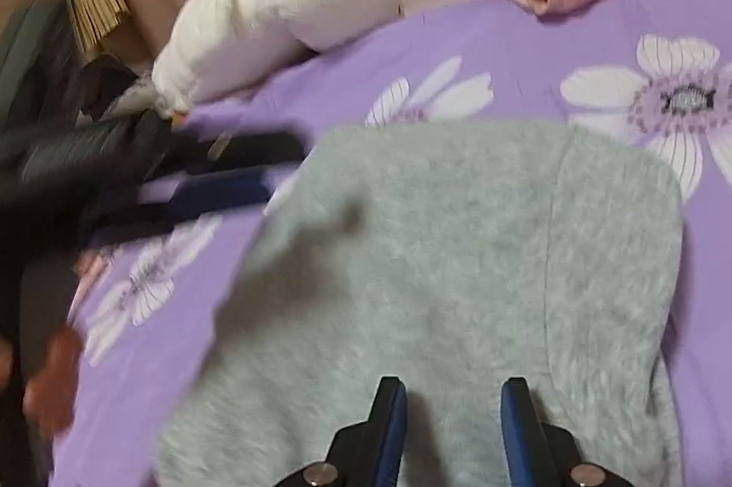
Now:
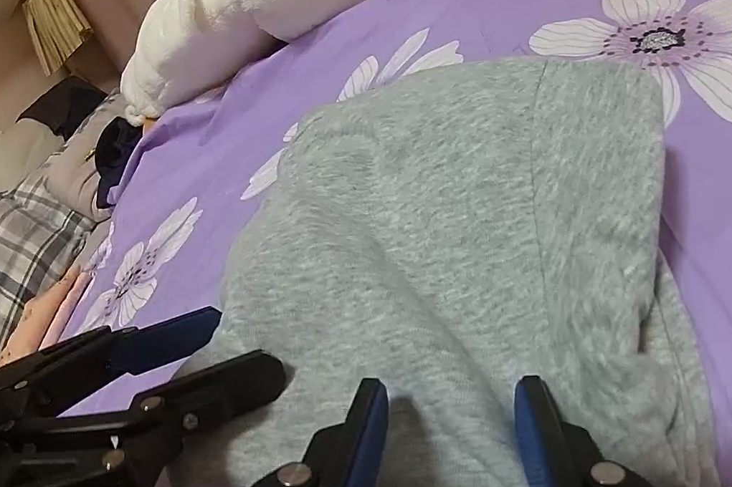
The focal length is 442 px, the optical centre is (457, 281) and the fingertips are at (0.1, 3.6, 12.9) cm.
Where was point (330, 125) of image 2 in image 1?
[355, 151]
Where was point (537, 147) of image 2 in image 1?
[557, 212]
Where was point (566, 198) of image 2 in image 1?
[579, 267]
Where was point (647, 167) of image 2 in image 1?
[665, 264]
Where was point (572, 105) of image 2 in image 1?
[597, 175]
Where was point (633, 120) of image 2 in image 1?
[658, 216]
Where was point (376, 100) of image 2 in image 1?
[403, 136]
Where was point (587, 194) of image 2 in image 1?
[601, 270]
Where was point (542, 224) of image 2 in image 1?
[552, 286]
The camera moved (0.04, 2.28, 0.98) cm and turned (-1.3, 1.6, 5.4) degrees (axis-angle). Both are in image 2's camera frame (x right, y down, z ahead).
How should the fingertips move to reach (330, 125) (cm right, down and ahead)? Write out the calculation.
In image 1: (355, 151)
Lens distortion: too large to triangulate
Estimated depth ≈ 23.4 cm
Right of the camera ≈ -7.2 cm
Down from the camera ≈ -8.9 cm
Offset = (right, down, depth) - fingertips = (-7.2, -8.9, 23.4) - (0.1, 3.6, 12.9) = (-7.3, -12.5, 10.5) cm
Between the fingers? no
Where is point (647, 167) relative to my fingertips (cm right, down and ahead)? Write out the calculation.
In image 1: (665, 264)
Lens distortion: too large to triangulate
Estimated depth ≈ 13.1 cm
Right of the camera ≈ 6.2 cm
Down from the camera ≈ -3.7 cm
Offset = (right, down, depth) - fingertips = (6.2, -3.7, 13.1) - (0.1, 3.6, 12.9) = (6.1, -7.3, 0.2) cm
Between the fingers? no
